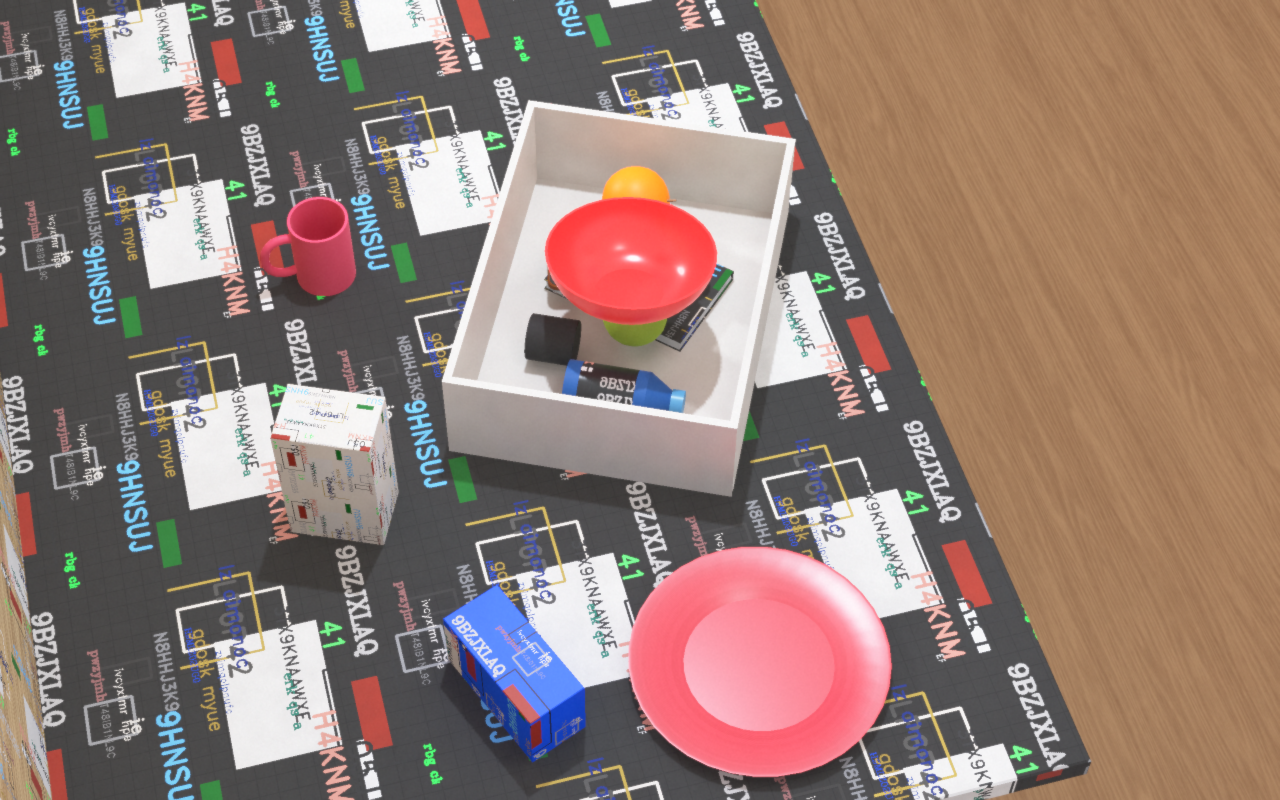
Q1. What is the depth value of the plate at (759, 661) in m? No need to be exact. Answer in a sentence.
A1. The plate at (759, 661) has a depth from the camera of 2.1 meters.

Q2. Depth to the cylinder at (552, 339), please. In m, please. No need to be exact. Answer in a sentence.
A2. Looking through the camera, the cylinder at (552, 339) is about 2.3 meters away.

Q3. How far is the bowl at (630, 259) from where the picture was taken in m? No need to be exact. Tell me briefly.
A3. The depth at the bowl at (630, 259) is 2.3 meters.

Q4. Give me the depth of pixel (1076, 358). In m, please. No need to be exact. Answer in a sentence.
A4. Seen from the camera, pixel (1076, 358) lies at a depth of 3.4 meters.

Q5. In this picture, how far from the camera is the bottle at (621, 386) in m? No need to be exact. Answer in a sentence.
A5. The camera sees the bottle at (621, 386) at a depth of 2.2 meters.

